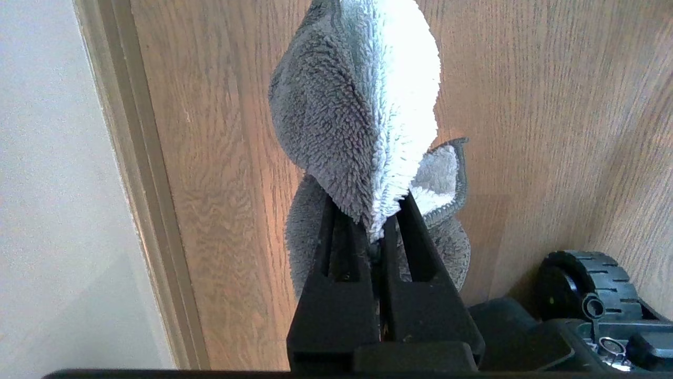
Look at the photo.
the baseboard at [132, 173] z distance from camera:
43 cm
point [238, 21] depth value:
40 cm
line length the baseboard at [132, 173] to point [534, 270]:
60 cm
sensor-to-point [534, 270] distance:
53 cm
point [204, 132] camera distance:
46 cm
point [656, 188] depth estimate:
47 cm
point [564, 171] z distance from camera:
47 cm
